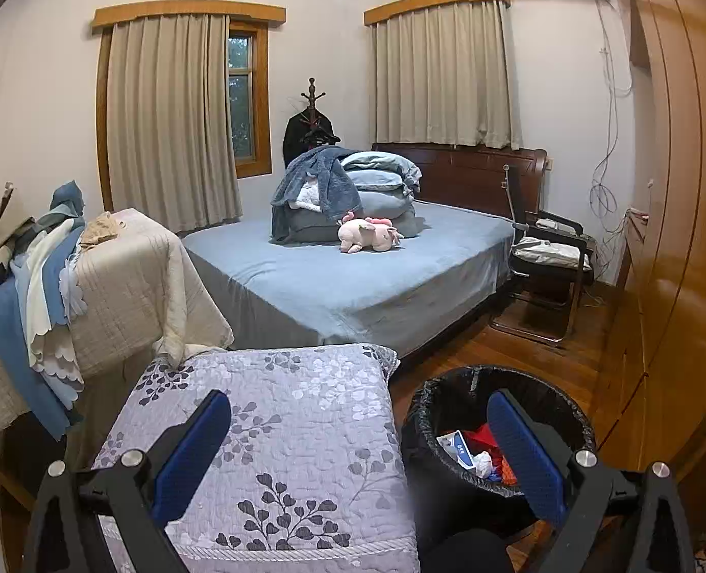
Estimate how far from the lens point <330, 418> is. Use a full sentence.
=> Relative to the camera, point <330, 418> sits at a depth of 53.3 cm.
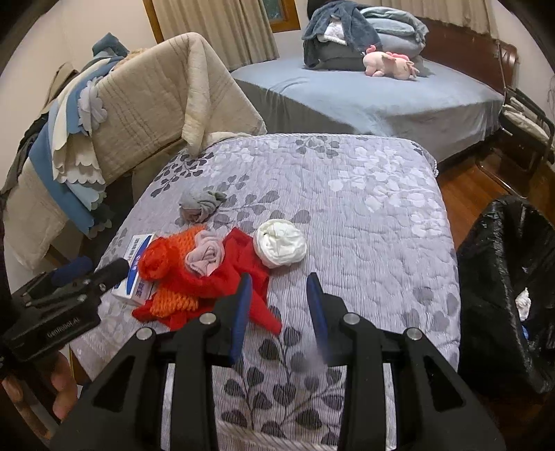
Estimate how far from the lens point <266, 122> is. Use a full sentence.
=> Relative to the camera, point <266, 122> sits at a depth of 119.1 cm.
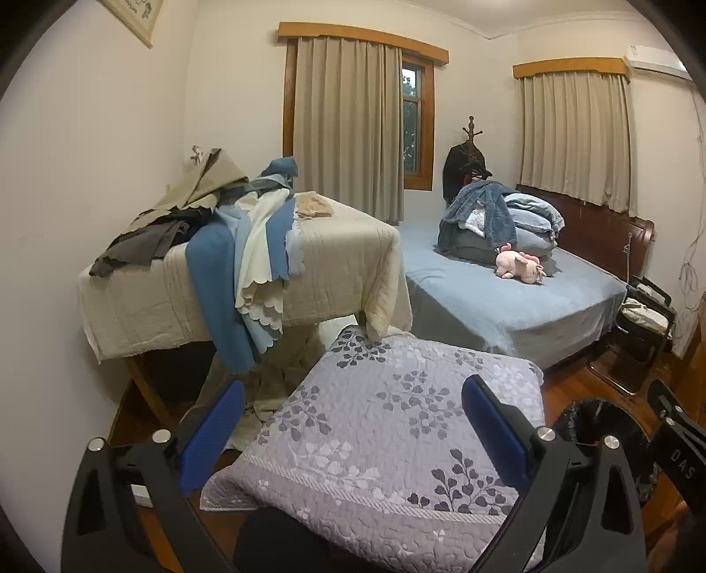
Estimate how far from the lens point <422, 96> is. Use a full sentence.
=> Relative to the camera, point <422, 96> sits at a depth of 235.1 cm.
